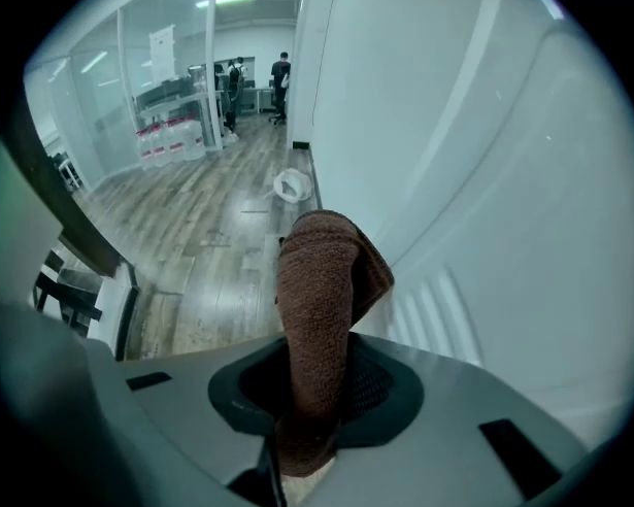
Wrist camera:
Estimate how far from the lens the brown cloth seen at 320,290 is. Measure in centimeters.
8 cm
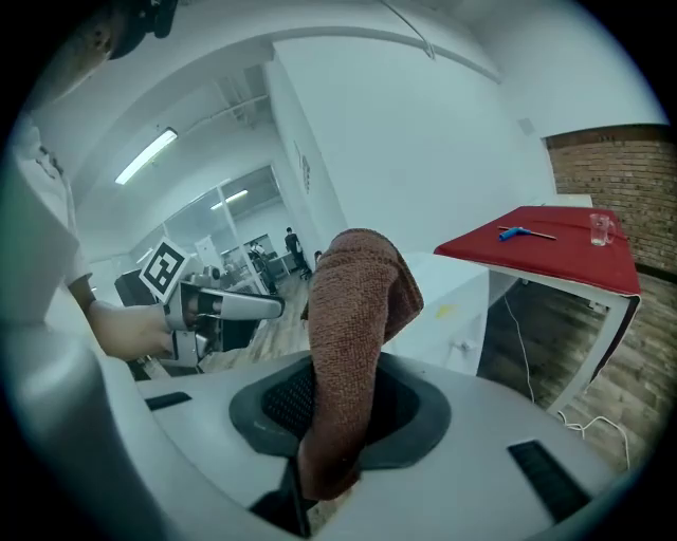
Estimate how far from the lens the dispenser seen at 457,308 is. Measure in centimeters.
26 cm
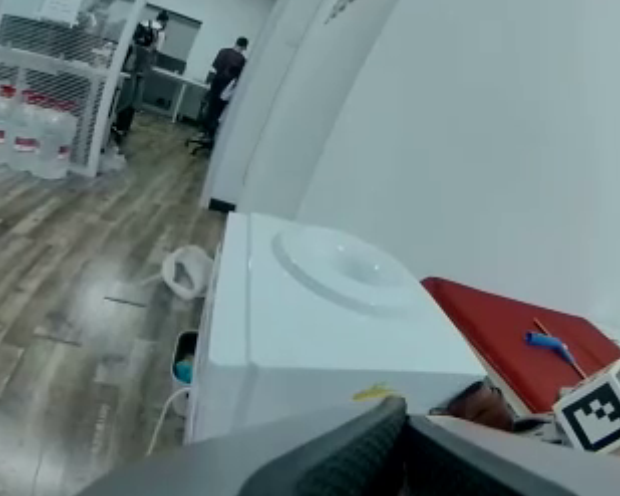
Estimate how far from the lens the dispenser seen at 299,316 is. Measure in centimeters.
26 cm
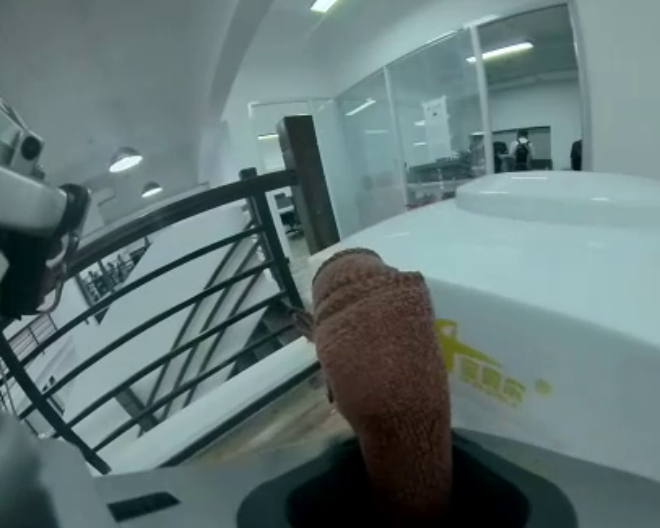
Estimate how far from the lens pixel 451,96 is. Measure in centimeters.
222 cm
